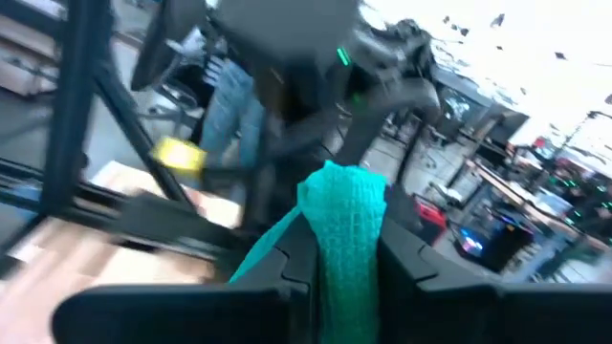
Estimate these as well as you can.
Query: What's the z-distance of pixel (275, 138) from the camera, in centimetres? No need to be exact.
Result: 18
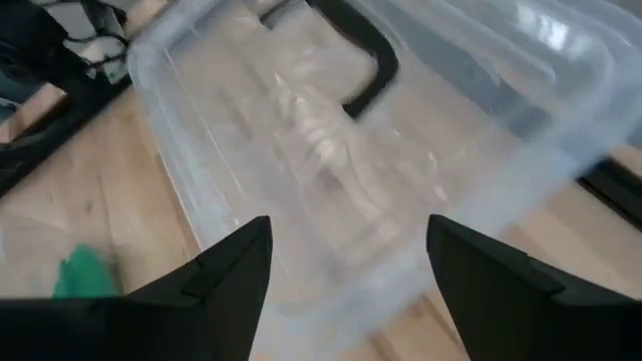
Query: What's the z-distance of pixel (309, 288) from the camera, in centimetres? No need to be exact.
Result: 29
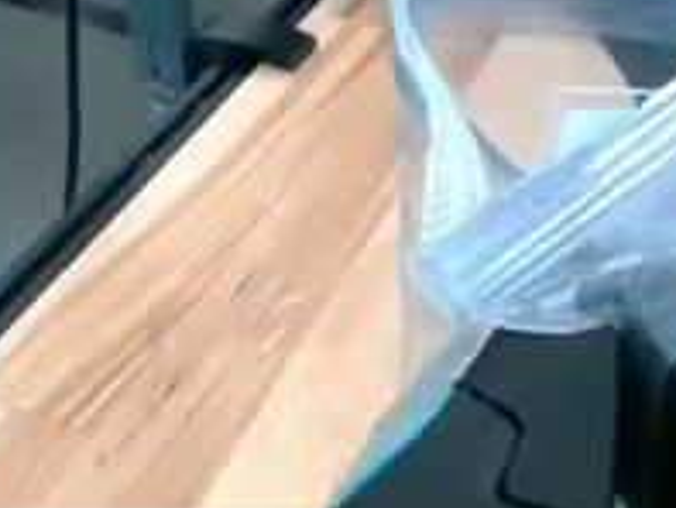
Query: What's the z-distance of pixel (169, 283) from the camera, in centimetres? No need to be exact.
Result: 42
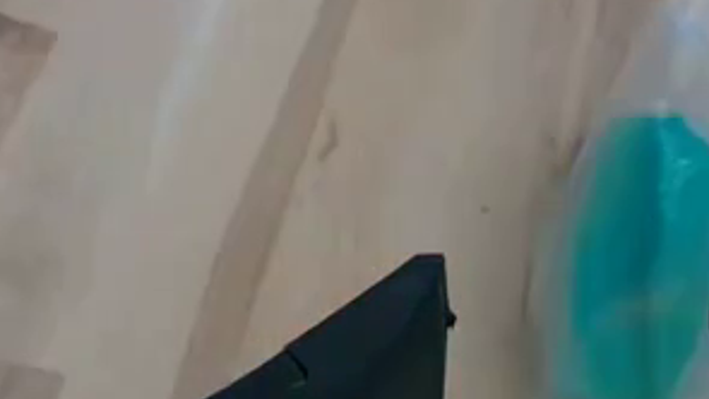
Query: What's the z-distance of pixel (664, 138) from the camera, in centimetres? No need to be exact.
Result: 27
